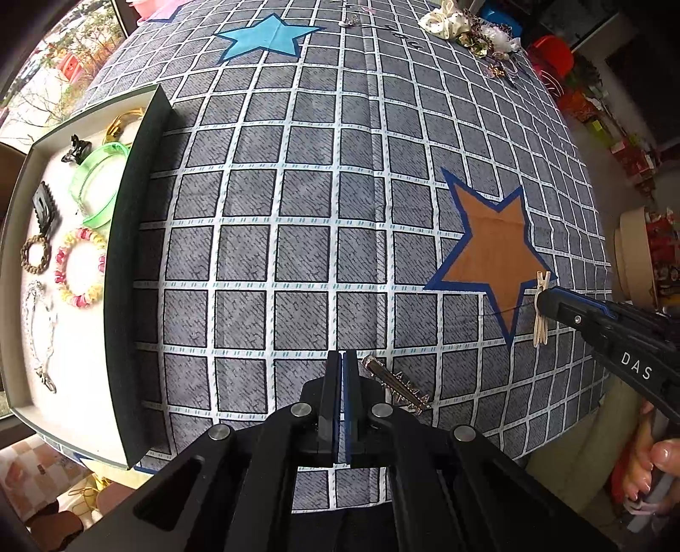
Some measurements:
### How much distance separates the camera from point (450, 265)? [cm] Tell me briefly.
The camera sees point (450, 265) at a depth of 18.6 centimeters.

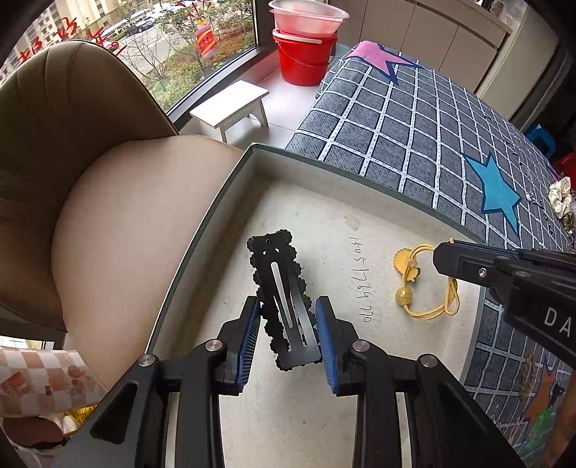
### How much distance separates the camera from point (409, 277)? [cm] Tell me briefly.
The camera sees point (409, 277) at a depth of 15.0 centimeters.

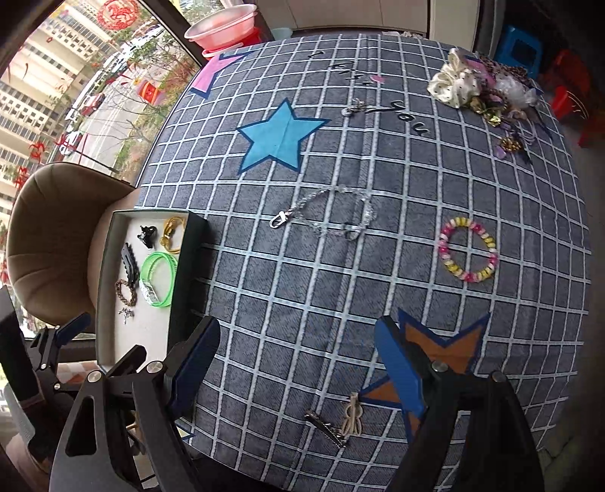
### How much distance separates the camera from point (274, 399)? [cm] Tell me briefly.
The camera sees point (274, 399) at a depth of 22.4 centimeters.

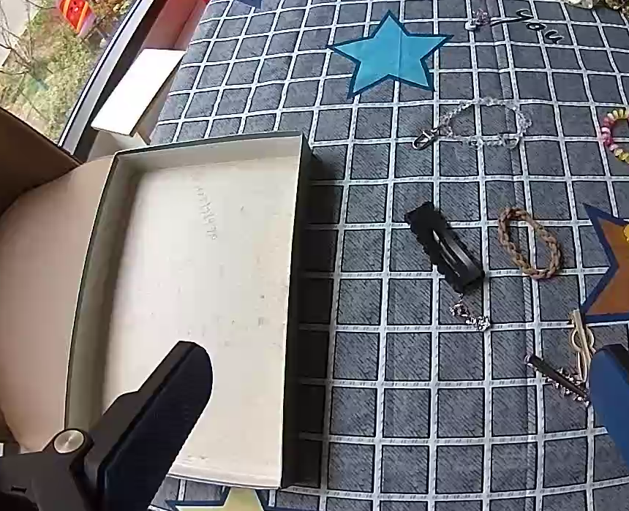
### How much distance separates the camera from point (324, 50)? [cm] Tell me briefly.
The camera sees point (324, 50) at a depth of 46.9 centimeters.

